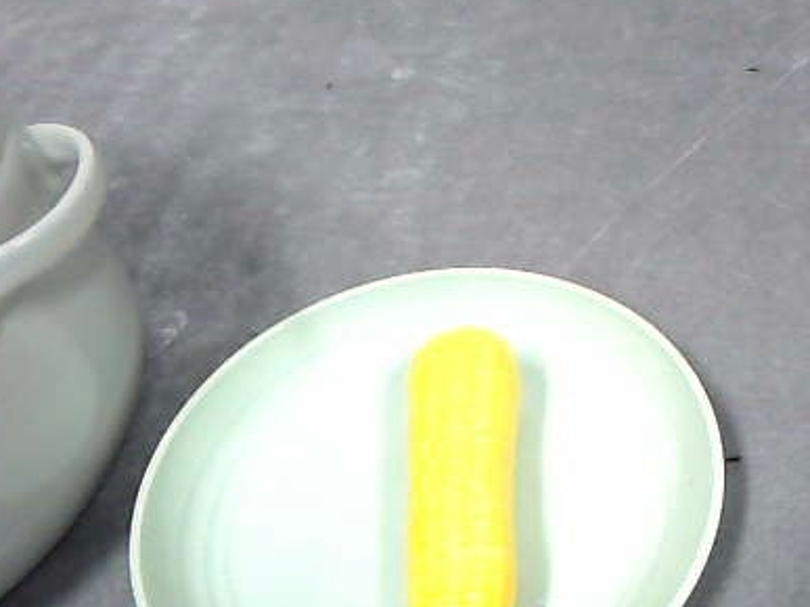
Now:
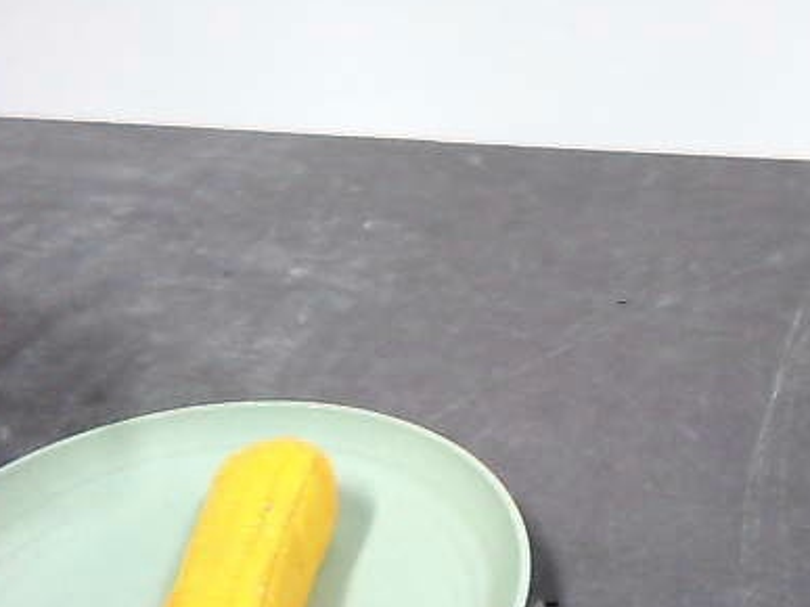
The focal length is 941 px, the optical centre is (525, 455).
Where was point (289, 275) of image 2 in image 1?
[393, 79]
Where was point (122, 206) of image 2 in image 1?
[196, 6]
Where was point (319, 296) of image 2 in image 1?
[430, 104]
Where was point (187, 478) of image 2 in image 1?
[369, 359]
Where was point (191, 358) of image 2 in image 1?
[326, 205]
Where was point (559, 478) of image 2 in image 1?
[720, 312]
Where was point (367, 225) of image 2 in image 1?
out of view
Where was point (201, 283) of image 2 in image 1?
[307, 103]
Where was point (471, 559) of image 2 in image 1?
[656, 426]
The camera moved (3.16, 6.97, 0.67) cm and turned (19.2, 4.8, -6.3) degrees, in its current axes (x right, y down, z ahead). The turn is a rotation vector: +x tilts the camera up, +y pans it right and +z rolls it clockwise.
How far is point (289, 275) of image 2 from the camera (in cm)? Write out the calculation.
In image 1: (393, 79)
Lens distortion: small
With the camera's turn undone = (393, 79) rotated by (-19.2, -4.8, 6.3) degrees = (347, 394)
Shift in y = 394 - 275 = 119 px
Pixels from centre = 394 - 455 = -61 px
Depth = (focal length * move down - pixels from centre * move ahead) / shift = (941 * 6.97 - (-61) * 0.67) / 119 = (6558.77 - (-40.87)) / 119 = 6599.64 / 119 = 55.5 cm
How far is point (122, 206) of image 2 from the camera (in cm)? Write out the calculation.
In image 1: (196, 6)
Lens distortion: small
With the camera's turn undone = (196, 6) rotated by (-19.2, -4.8, 6.3) degrees = (174, 309)
Shift in y = 309 - 206 = 103 px
Pixels from centre = 309 - 455 = -146 px
Depth = (focal length * move down - pixels from centre * move ahead) / shift = (941 * 6.97 - (-146) * 0.67) / 103 = (6558.77 - (-97.82)) / 103 = 6656.59 / 103 = 64.6 cm
